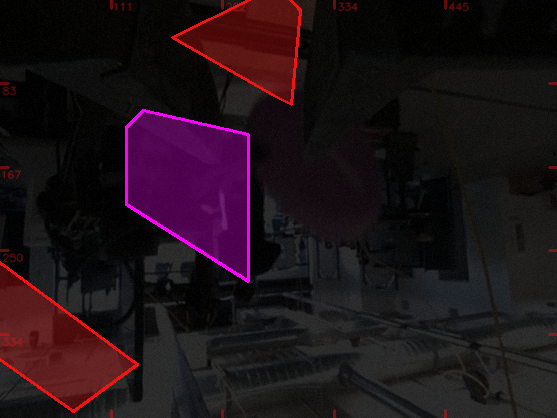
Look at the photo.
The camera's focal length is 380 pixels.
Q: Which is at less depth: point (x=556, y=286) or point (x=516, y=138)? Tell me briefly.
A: The closer one is point (x=516, y=138).
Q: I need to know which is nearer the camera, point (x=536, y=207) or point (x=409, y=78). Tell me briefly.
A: I'd say point (x=409, y=78).
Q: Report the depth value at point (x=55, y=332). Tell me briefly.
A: 5.13m.
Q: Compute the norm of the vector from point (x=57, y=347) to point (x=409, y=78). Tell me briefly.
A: About 6.14m apart.
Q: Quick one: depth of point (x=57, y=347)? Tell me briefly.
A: Close to 5.11m.
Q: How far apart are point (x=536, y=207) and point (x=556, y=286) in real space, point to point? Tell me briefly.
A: The distance is about 1.22m.
